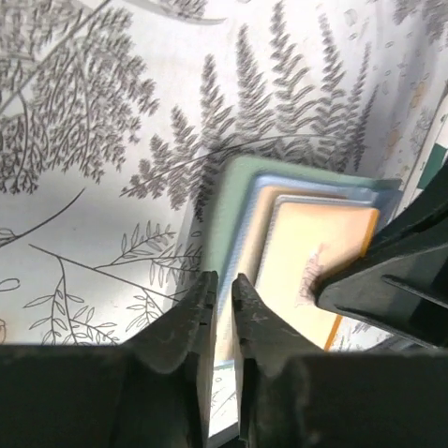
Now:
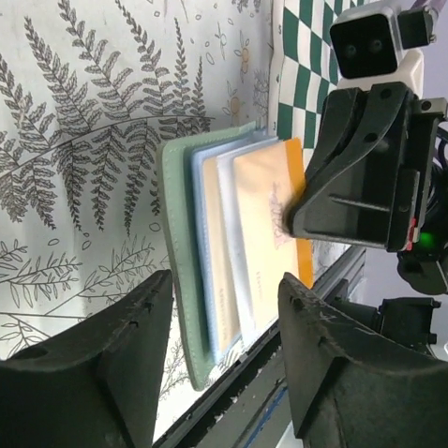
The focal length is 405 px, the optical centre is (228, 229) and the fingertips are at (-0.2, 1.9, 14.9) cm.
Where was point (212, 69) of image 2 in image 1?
[383, 99]
